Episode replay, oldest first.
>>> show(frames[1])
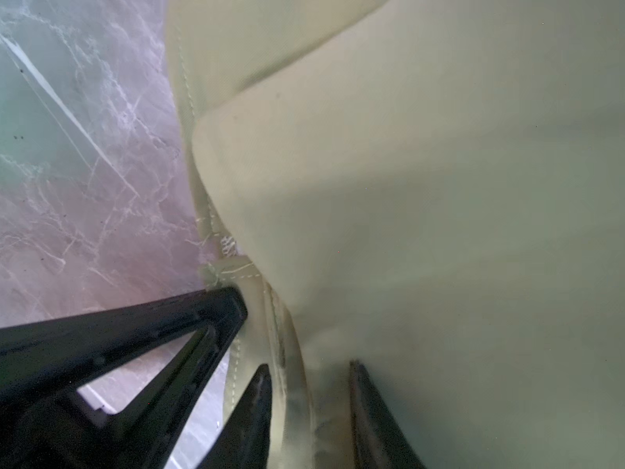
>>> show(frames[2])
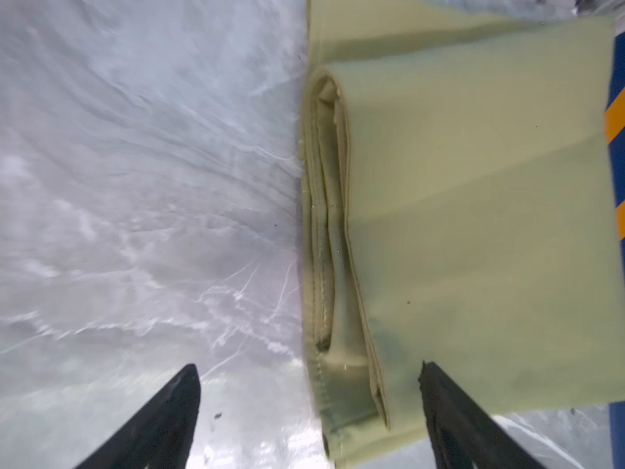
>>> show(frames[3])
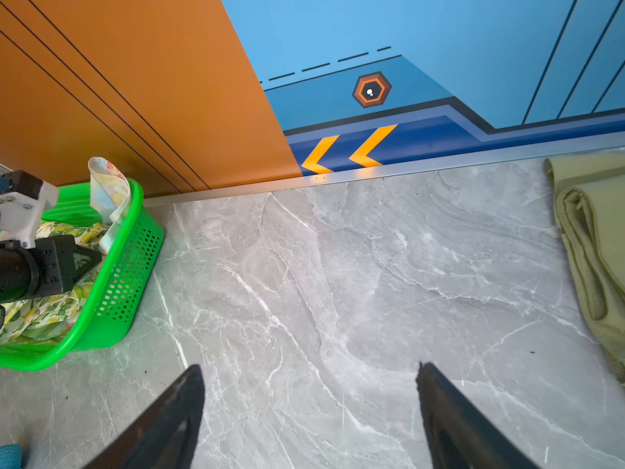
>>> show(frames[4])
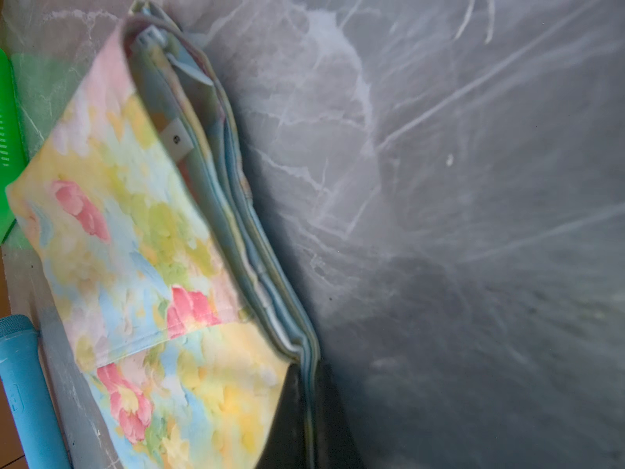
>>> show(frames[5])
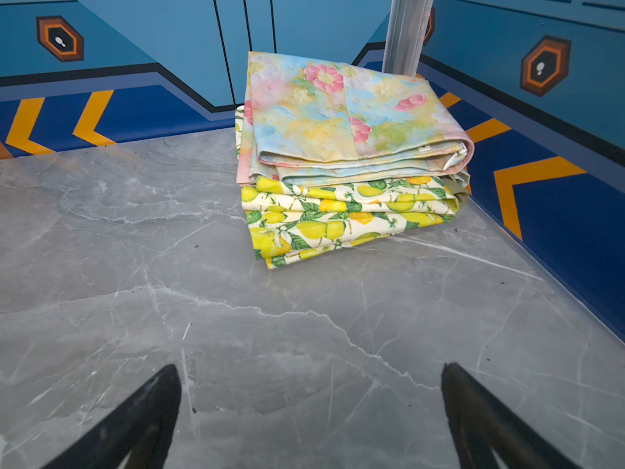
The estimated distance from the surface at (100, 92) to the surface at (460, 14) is 483mm.
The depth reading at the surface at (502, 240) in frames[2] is 147mm.
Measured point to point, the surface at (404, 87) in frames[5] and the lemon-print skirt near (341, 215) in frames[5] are 192mm apart.
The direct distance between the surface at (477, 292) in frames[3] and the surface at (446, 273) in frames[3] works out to 35mm.
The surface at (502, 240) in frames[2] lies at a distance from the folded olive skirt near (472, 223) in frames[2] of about 22mm.
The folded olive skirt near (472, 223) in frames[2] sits 142mm from the camera.
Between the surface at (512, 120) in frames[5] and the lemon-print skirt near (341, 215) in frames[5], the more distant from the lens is the surface at (512, 120) in frames[5].
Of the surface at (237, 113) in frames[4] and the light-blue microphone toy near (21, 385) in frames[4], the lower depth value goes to the surface at (237, 113) in frames[4].
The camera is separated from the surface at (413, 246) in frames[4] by 79mm.
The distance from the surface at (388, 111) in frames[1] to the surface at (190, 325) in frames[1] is 99mm.
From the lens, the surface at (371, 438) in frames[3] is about 265mm away.
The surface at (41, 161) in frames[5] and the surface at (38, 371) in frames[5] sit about 297mm from each other.
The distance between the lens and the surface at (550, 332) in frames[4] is 64mm.
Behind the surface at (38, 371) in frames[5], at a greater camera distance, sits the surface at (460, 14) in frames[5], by 150mm.
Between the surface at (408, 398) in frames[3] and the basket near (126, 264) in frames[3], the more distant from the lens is the basket near (126, 264) in frames[3].
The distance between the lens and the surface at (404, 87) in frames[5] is 308mm.
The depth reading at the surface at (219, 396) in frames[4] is 121mm.
